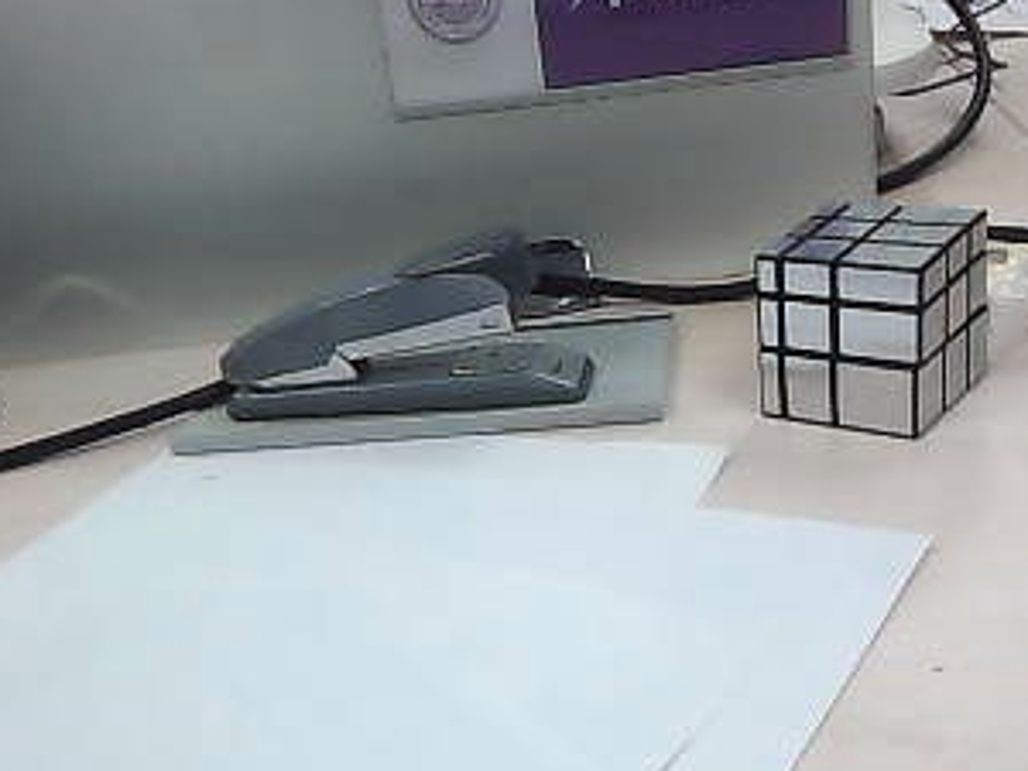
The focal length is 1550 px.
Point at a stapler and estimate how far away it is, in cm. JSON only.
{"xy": [419, 340], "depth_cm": 55.7}
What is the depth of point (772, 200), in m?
0.635
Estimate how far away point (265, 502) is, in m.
0.523
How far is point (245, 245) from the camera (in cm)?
64.8
